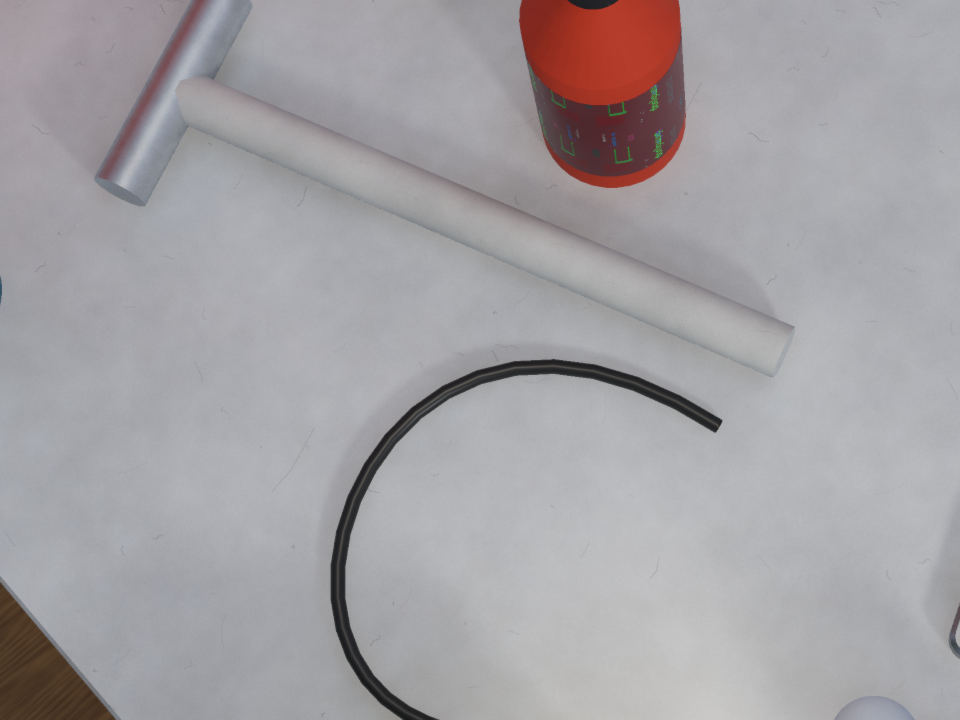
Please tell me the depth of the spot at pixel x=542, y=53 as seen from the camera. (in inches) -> 37.5
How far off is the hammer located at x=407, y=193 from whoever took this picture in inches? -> 41.2
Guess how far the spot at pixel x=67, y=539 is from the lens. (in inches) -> 41.1
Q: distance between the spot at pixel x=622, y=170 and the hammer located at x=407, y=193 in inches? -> 3.9
